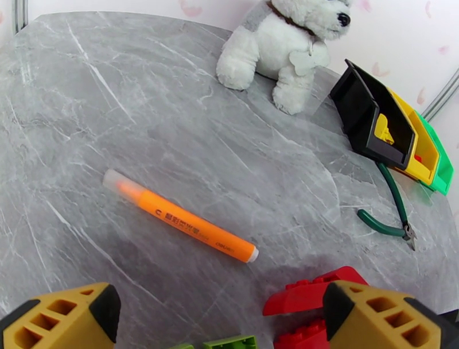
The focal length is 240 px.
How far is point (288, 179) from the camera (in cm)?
24.6
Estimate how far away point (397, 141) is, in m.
0.329
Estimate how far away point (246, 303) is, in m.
0.165
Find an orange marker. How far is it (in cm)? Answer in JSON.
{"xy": [183, 218], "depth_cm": 17.3}
